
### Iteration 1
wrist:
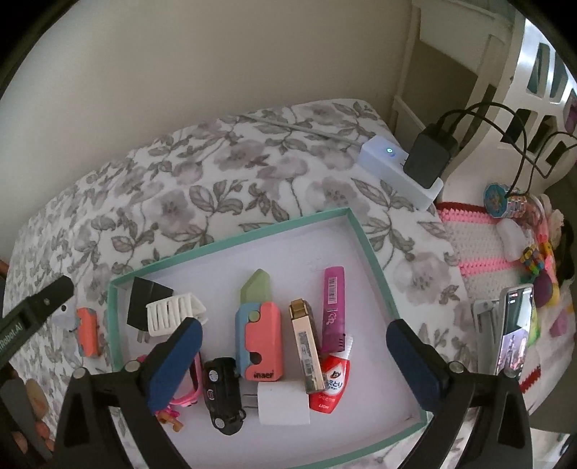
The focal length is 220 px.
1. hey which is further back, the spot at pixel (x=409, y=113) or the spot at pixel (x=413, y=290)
the spot at pixel (x=409, y=113)

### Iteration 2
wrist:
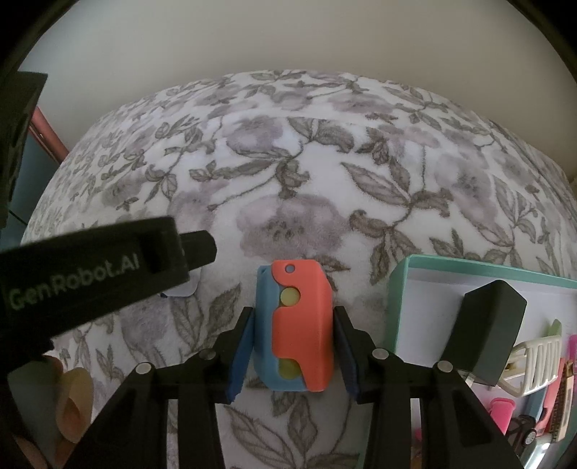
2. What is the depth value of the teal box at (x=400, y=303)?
approx. 9.0 cm
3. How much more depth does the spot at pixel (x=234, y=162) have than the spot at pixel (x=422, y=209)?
approx. 3.8 cm
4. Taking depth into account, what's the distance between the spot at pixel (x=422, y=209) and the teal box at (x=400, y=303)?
approx. 8.9 cm
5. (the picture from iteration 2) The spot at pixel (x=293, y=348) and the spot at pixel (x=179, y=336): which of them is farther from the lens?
the spot at pixel (x=179, y=336)
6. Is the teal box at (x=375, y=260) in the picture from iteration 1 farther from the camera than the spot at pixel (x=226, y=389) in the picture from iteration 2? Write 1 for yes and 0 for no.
1
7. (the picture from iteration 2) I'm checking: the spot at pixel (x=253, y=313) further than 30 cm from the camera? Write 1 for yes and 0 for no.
0
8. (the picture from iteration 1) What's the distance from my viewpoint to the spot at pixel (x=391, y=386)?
approx. 16.7 cm
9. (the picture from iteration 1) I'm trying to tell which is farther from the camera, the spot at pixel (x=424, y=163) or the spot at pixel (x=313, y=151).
the spot at pixel (x=313, y=151)
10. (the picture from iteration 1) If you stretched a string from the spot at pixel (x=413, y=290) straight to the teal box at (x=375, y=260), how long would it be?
approx. 6.1 cm
